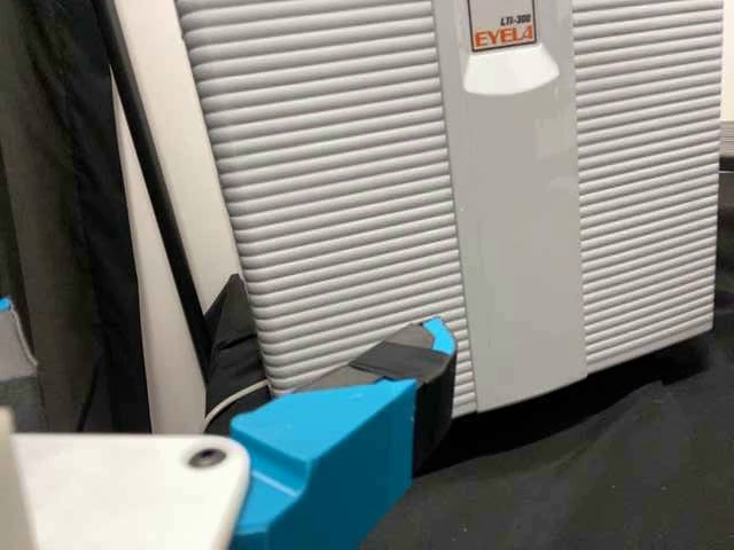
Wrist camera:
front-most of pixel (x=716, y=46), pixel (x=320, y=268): pixel (x=320, y=268)
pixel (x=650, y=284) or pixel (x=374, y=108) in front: pixel (x=374, y=108)
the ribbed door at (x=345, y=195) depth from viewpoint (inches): 10.8
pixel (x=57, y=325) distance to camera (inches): 31.2
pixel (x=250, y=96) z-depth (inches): 9.8
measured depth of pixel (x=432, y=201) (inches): 11.3
